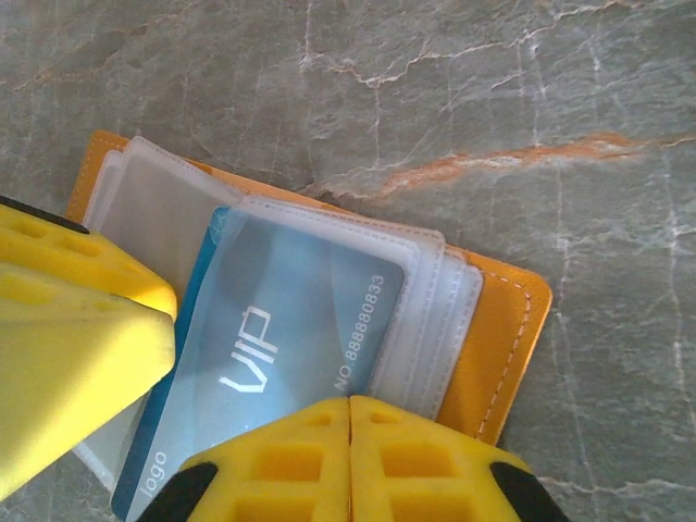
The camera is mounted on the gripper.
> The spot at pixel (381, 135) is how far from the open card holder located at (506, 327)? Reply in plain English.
Approximately 57 mm.
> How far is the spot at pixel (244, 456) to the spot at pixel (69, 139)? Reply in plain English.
About 173 mm, straight-line.
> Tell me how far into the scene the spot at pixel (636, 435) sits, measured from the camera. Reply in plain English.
76 mm from the camera.
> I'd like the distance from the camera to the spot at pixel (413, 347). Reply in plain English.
90 mm from the camera.
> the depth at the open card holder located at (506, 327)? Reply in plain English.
Somewhere near 86 mm.
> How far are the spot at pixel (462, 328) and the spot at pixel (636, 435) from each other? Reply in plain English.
It comes to 36 mm.
